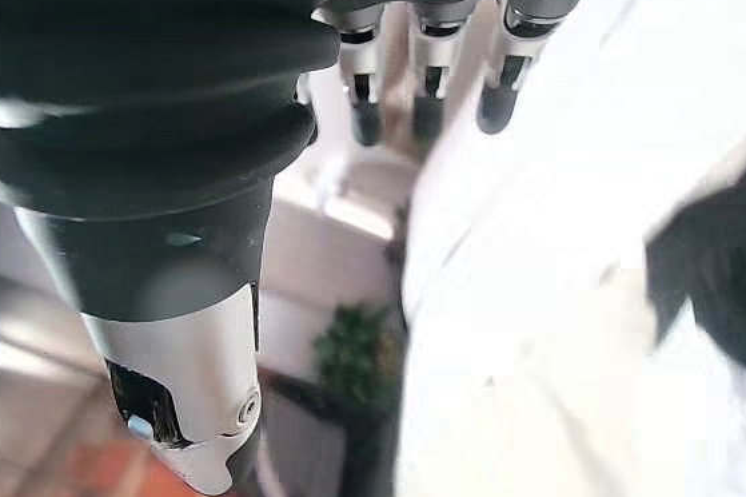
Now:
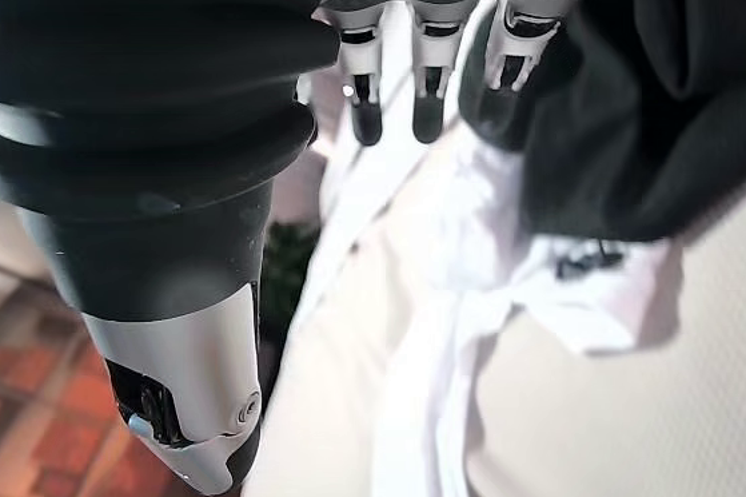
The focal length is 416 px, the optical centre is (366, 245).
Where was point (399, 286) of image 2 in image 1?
[599, 457]
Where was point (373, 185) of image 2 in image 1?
[501, 309]
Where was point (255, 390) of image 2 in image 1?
on the gripper
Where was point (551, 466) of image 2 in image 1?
out of view
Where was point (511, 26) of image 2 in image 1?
on the gripper
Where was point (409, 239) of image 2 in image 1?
[595, 401]
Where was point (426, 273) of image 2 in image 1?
[644, 455]
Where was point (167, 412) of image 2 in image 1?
on the gripper
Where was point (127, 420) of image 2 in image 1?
on the gripper
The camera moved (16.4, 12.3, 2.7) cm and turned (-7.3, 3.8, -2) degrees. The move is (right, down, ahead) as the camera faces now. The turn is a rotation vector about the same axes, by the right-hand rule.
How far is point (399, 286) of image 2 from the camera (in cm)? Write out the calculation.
In image 1: (599, 457)
Lens distortion: small
Without the rotation = (599, 457) rotated by (7.3, -3.8, 2) degrees = (547, 395)
Shift in x = 547 - 399 = 148 px
Pixels from centre = 547 - 366 = 181 px
Depth = (focal length * move right - pixels from centre * move ahead) / shift = (416 * 16.4 - 181 * 2.7) / 148 = (6822.4 - 488.7) / 148 = 6333.7 / 148 = 42.8 cm
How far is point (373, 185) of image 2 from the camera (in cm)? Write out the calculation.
In image 1: (501, 309)
Lens distortion: small
Without the rotation = (501, 309) rotated by (7.3, -3.8, 2) degrees = (468, 259)
Shift in x = 468 - 373 = 95 px
Pixels from centre = 468 - 366 = 102 px
Depth = (focal length * move right - pixels from centre * move ahead) / shift = (416 * 16.4 - 102 * 2.7) / 95 = (6822.4 - 275.4) / 95 = 6547 / 95 = 68.9 cm
